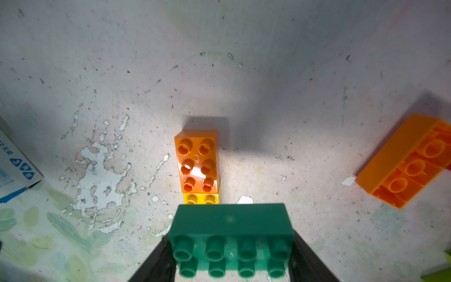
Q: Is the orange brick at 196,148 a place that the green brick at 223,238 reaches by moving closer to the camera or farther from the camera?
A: Farther.
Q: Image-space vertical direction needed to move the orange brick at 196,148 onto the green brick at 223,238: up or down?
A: Down.
